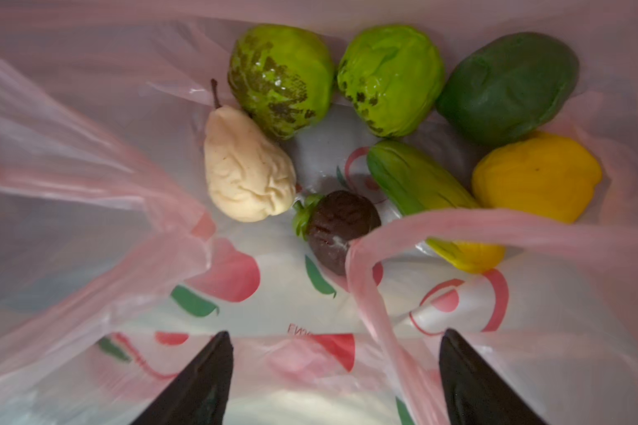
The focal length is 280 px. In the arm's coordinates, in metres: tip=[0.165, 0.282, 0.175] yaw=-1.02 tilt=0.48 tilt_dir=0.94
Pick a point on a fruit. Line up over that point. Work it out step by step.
Fruit: at (413, 183)
Where the gripper would land: (358, 259)
Offset right in the image ≈ 0.039 m
Offset up in the image ≈ 0.050 m
Image right, in the arm's axes = (cos(yaw), sin(yaw)) = (cos(-1.02), sin(-1.02)) = (0.523, -0.852)
Image up, in the arm's axes = (-sin(yaw), cos(yaw)) = (0.852, 0.523)
Move = offset right × image right + offset up × image up = 0.039 × (0.523, -0.852) + 0.050 × (0.852, 0.523) = (0.063, -0.007) m
New position = tip + move = (0.165, 0.282) + (0.063, -0.007) = (0.228, 0.275) m
Length of the move = √(0.063² + (-0.007)²) = 0.063 m
Lined up already (within 0.02 m)? 0.063 ≥ 0.02, so no
